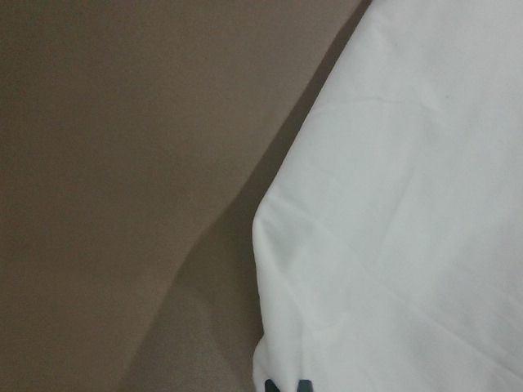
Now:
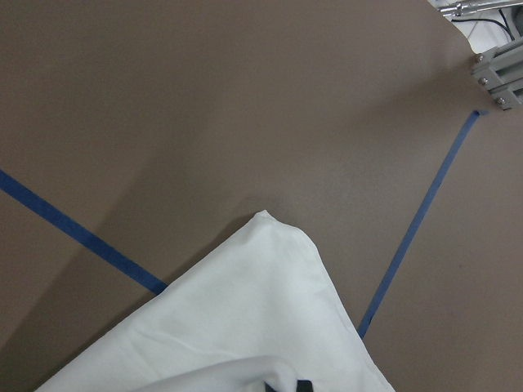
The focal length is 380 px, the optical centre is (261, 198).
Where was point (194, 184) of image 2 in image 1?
out of view
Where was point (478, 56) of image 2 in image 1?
out of view
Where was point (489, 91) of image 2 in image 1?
out of view
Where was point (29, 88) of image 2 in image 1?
out of view
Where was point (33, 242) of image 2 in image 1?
out of view
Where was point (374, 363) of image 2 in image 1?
out of view
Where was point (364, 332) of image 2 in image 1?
out of view
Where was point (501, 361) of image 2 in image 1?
out of view
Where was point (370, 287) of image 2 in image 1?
out of view
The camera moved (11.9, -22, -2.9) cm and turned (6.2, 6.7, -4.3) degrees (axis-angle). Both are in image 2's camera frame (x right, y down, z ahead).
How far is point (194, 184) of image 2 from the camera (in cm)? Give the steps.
Same point in image 1: out of view, so can't triangulate
Estimated depth ≈ 30.0 cm
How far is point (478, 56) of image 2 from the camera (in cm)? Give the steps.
Same point in image 1: out of view, so can't triangulate
Estimated depth ≈ 42.2 cm
